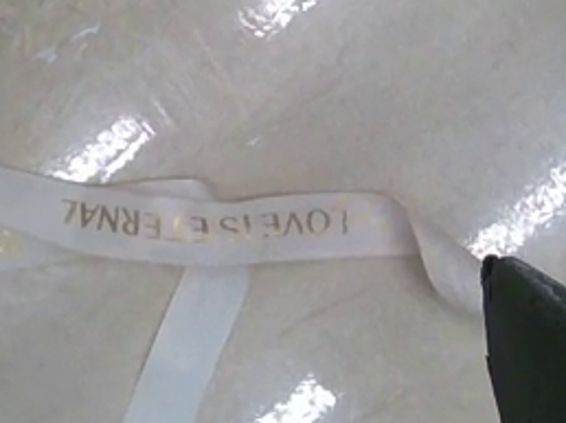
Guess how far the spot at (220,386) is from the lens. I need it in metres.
0.331 m.
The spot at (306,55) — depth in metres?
0.317 m.
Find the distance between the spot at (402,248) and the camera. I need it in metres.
0.325 m.
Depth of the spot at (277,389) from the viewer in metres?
0.331 m.
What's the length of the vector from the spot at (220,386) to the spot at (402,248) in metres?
0.086 m.
